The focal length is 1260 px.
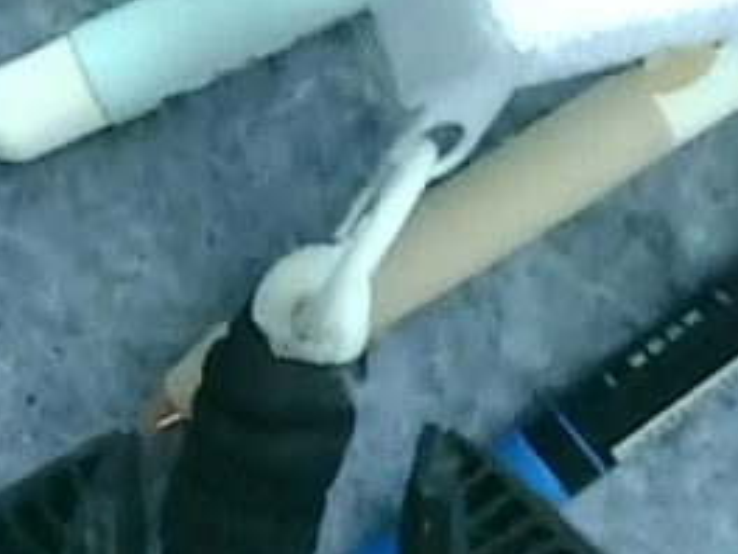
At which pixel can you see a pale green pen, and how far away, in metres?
(188, 51), 0.136 metres

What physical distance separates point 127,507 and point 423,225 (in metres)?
0.045

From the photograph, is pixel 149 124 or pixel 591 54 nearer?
pixel 591 54

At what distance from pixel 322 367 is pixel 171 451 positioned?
2.8 centimetres

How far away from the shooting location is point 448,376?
0.150 metres

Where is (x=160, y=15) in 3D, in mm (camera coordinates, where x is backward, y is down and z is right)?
(-136, -29, -23)

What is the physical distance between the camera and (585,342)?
0.150m

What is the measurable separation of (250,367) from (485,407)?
0.118 feet

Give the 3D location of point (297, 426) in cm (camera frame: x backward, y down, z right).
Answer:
(-12.6, 1.5, -0.7)

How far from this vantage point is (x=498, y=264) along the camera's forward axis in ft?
0.490

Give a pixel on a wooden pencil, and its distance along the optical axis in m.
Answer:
[594,160], 0.141 m

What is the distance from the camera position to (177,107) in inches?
5.72

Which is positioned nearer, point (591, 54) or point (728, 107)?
point (591, 54)

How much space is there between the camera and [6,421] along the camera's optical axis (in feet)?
0.483

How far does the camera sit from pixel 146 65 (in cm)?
13.6

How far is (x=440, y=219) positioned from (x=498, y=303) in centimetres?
1.5

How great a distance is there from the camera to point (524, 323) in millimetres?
150

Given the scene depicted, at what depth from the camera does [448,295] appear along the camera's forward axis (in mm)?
150

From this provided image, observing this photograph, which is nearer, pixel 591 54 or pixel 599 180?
pixel 591 54
